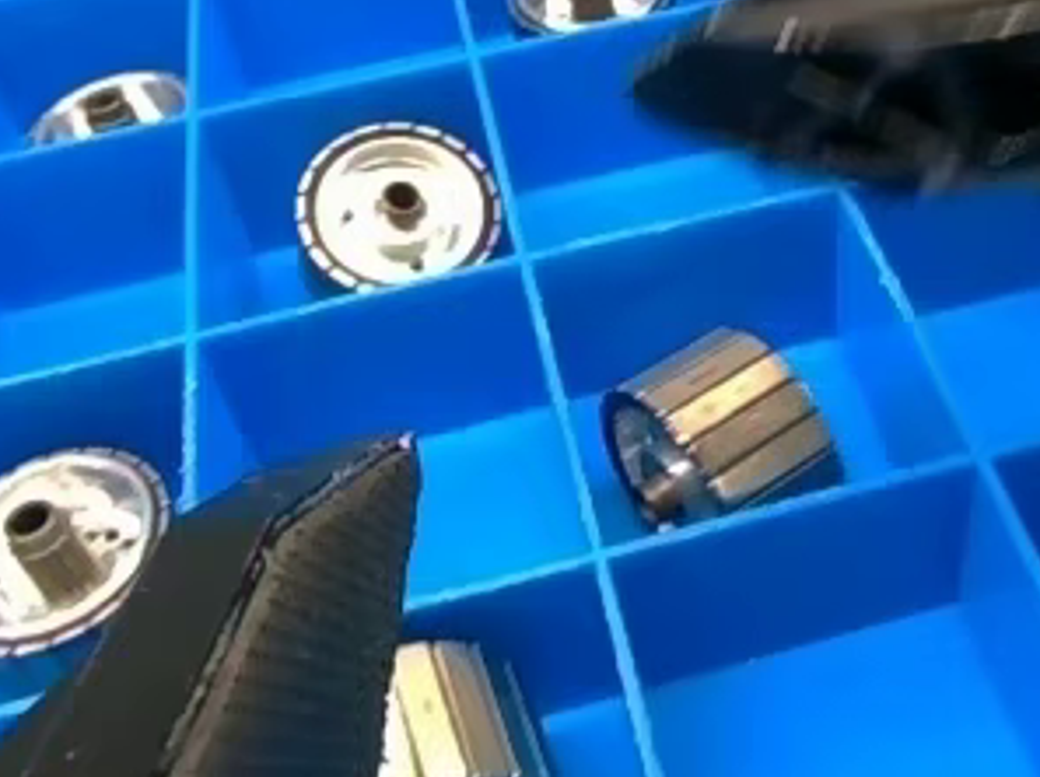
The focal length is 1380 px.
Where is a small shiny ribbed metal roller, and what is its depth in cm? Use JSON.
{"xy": [716, 432], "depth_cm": 21.0}
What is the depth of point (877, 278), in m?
0.222
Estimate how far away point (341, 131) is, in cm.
25.5
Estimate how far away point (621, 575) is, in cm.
18.8
